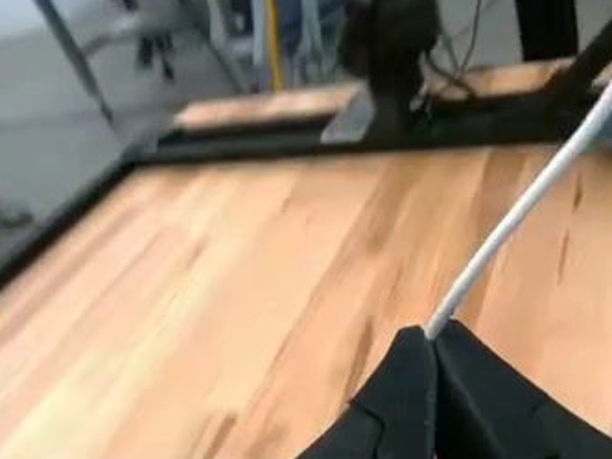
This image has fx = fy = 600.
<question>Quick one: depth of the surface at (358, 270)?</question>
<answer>18.2 in.</answer>
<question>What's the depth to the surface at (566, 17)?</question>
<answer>33.4 in.</answer>
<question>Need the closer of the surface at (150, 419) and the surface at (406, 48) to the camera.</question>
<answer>The surface at (150, 419).</answer>
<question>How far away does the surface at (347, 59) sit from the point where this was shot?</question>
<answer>22.0 in.</answer>
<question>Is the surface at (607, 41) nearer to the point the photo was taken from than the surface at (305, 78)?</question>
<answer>Yes.</answer>
